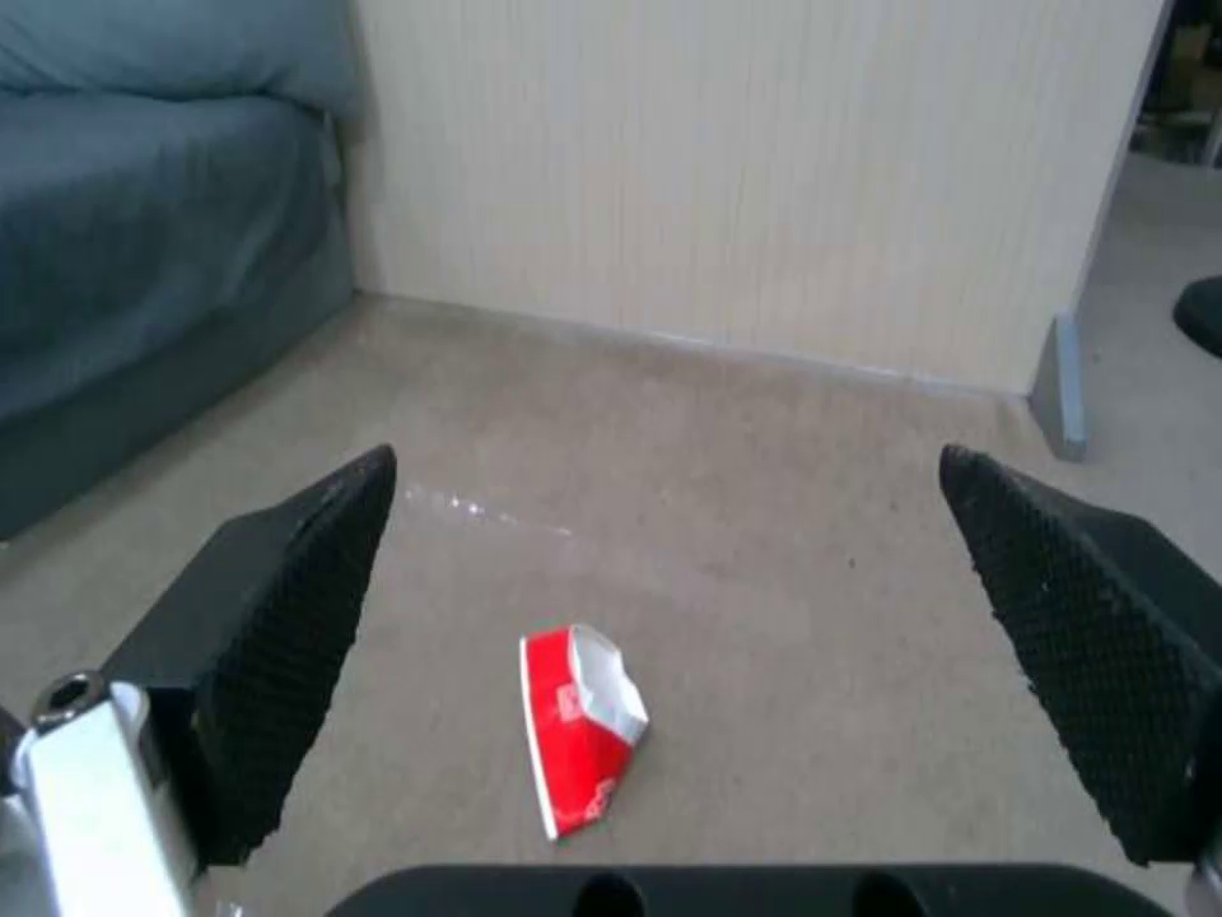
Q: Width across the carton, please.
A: 4.3 in, roughly.
